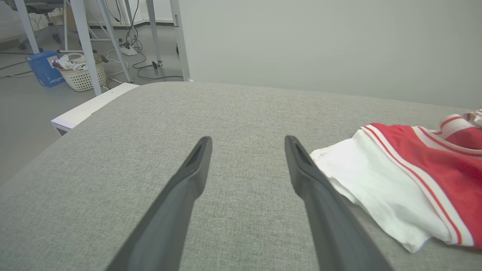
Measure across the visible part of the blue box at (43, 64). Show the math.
Actual size ≈ 21.2 cm
Endpoints: (40, 52), (50, 87)
Size in the image = √((50 − 40)² + (87 − 52)²) = 36 px
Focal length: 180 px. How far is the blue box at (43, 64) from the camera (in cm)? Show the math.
Depth = focal length × actual size / size in the image = 180 × 21.2 / 36 = 106.0 cm
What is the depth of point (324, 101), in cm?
34.0
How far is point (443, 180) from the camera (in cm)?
17.2
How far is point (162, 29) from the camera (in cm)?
259.8
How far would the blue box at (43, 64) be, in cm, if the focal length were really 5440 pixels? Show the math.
Depth = focal length × actual size / size in the image = 5440 × 21.2 / 36 = 3203.6 cm
